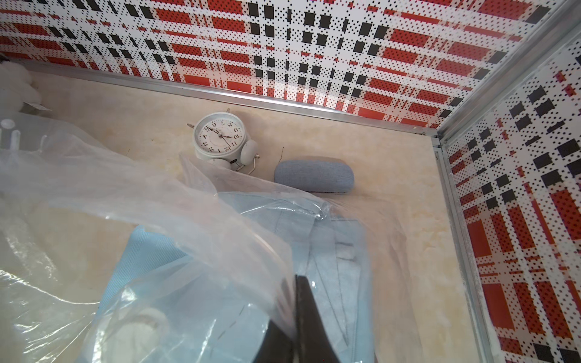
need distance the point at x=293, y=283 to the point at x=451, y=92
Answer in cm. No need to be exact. I get 57 cm.
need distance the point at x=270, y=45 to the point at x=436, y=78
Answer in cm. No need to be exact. I get 37 cm.
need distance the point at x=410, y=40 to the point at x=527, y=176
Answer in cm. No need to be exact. I get 31 cm.
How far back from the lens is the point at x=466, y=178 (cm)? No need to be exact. 47 cm or so.
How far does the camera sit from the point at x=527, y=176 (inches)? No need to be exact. Roughly 14 in from the viewpoint.
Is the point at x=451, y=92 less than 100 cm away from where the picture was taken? yes
